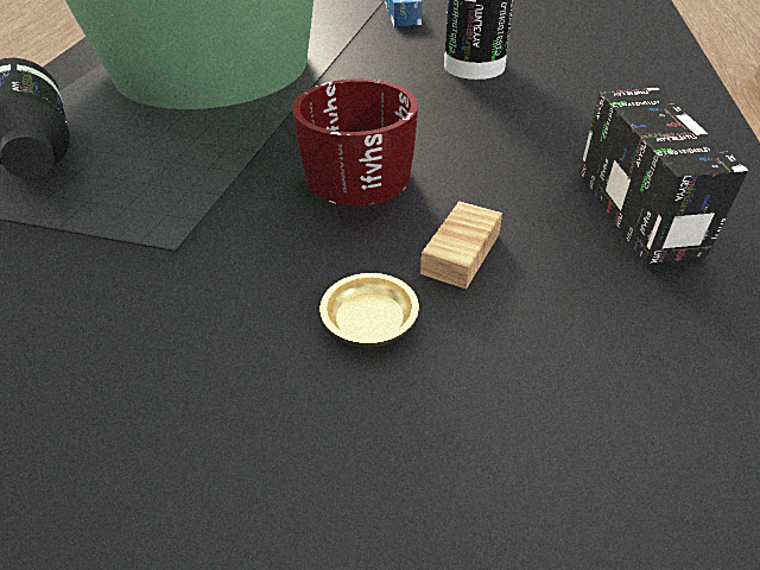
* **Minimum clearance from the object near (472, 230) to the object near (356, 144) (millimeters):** 46
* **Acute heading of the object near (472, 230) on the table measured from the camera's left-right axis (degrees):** 62
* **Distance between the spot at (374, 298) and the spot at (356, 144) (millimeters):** 97
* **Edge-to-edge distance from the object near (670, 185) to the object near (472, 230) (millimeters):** 74
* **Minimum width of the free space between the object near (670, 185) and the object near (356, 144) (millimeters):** 114
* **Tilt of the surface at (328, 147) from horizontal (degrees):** 88
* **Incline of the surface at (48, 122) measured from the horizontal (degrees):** 66
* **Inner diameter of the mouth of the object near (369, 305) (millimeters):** 44
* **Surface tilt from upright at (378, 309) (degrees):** 90
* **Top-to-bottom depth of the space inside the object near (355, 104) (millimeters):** 50
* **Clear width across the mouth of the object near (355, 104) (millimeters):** 71
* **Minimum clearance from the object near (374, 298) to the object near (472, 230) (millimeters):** 19
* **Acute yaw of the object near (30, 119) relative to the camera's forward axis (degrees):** 26
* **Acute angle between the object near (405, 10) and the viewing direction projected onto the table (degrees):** 7
